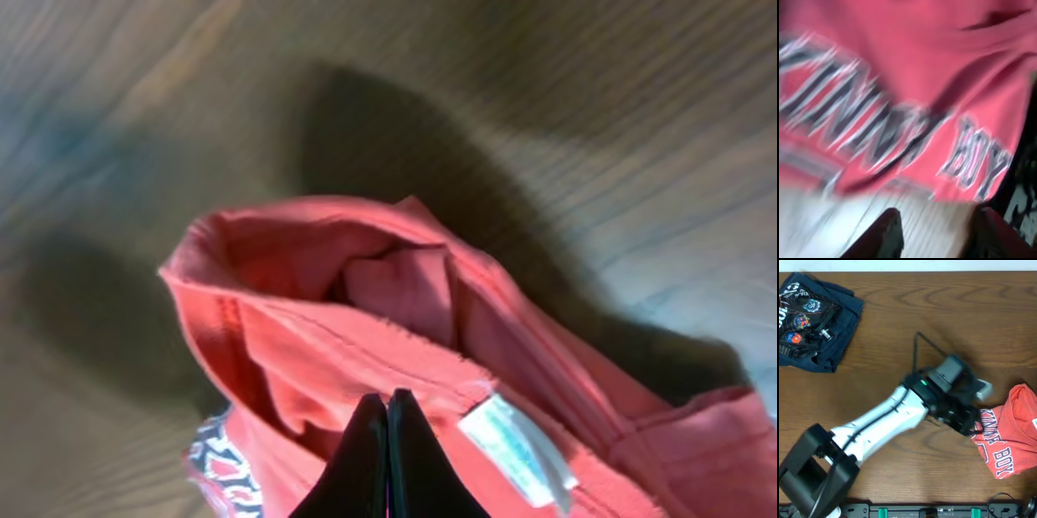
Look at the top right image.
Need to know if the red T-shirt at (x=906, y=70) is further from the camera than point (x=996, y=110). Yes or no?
no
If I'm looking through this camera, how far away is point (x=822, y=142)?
Close to 14.9 cm.
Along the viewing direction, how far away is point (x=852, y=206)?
Its depth is about 20.4 cm.
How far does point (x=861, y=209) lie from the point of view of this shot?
I'd say 20.8 cm.
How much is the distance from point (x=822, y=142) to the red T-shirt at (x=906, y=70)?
I get 6.5 cm.
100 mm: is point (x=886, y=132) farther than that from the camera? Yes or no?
yes
